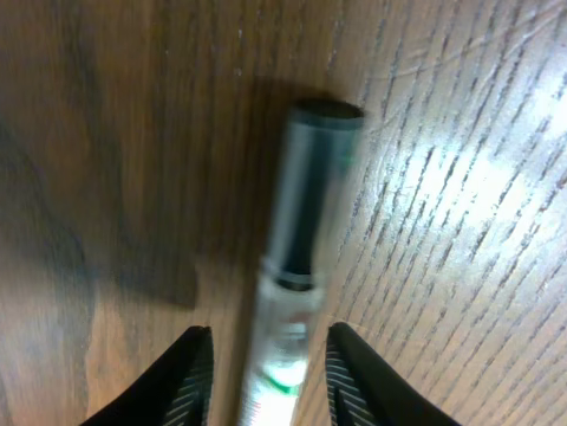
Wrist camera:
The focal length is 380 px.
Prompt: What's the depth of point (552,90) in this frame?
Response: 7.6cm

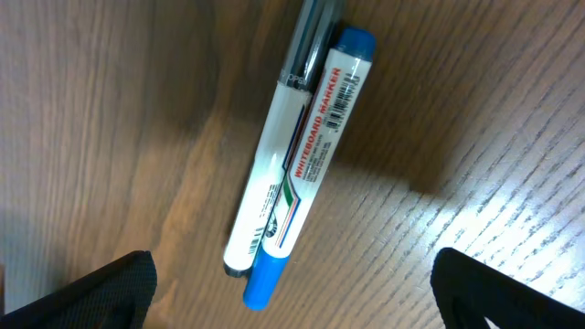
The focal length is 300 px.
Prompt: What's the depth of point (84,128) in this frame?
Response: 17.5cm

